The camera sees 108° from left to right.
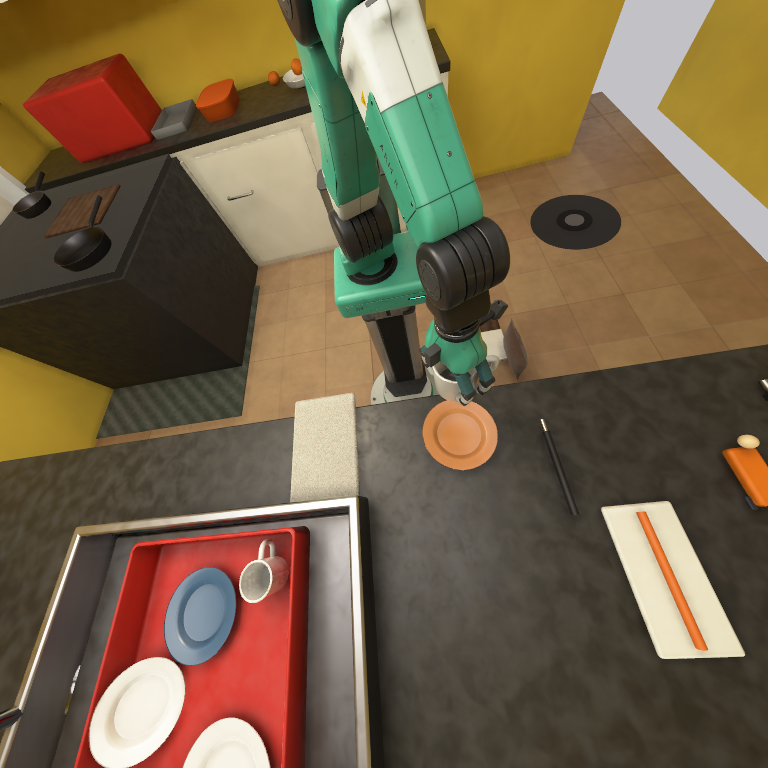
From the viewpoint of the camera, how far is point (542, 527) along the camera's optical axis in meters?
0.590

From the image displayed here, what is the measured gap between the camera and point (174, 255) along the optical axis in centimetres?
160.9

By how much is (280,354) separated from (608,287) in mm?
2279

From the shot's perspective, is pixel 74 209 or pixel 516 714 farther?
pixel 74 209

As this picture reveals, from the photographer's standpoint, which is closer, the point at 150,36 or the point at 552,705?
the point at 552,705

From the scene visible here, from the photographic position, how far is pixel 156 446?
2.797ft

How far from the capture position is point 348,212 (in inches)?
21.63

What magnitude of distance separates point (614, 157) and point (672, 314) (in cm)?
159.1

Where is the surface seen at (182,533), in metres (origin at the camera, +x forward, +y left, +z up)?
(0.707, 0.514, -0.381)

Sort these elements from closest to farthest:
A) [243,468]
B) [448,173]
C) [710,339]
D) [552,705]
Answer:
[448,173] < [552,705] < [243,468] < [710,339]

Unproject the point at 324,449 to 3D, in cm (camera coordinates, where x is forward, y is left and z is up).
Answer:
(73.1, 15.7, -17.3)

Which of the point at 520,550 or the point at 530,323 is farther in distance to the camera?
the point at 530,323

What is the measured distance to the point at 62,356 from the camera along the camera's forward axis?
1775mm

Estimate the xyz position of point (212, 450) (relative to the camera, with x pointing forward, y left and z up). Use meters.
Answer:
(0.811, 0.502, -0.195)

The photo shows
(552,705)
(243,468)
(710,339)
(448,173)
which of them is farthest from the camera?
(710,339)

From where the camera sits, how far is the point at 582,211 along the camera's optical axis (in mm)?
907

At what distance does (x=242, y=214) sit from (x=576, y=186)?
263.0 centimetres

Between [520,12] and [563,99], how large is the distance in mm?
648

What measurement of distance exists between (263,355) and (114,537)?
1501 millimetres

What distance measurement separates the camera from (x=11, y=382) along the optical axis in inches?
65.46

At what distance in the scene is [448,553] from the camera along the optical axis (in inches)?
23.67

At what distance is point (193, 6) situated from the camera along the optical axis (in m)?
1.550

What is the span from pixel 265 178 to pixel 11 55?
60.13 inches
